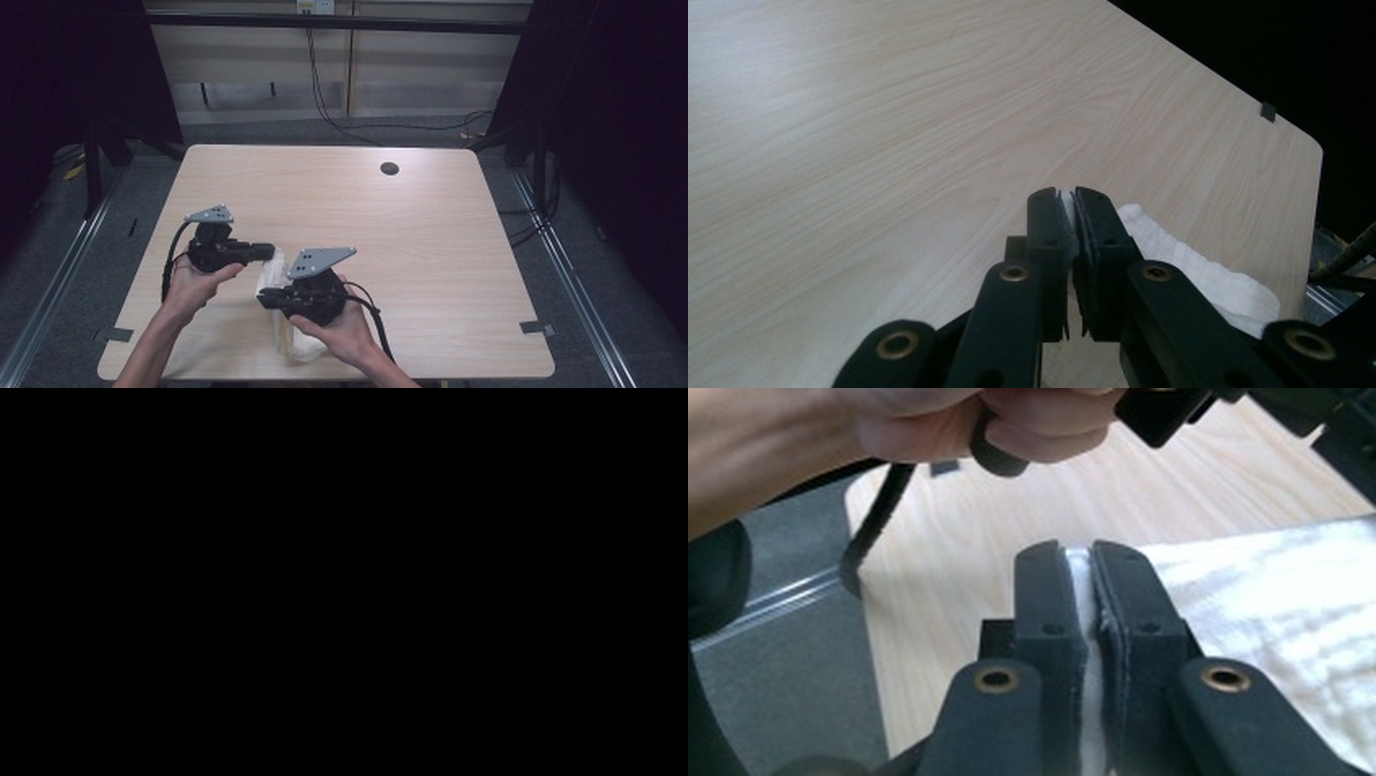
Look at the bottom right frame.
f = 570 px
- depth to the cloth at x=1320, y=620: 0.124 metres.
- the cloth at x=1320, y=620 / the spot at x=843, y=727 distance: 1.044 metres.
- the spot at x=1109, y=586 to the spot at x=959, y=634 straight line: 0.211 metres.
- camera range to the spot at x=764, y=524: 1.529 metres.
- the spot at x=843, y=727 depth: 1.048 metres.
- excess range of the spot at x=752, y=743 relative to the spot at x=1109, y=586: 0.978 metres.
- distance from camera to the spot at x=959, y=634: 0.294 metres.
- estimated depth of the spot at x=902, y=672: 0.285 metres.
